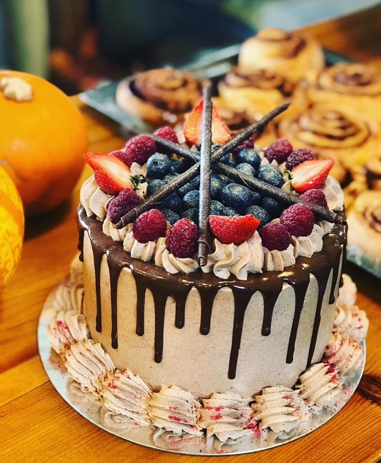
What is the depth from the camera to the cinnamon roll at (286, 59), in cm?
114.2
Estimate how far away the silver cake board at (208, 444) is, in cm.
68.6
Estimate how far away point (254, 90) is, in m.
1.07
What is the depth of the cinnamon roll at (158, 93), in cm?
102.0
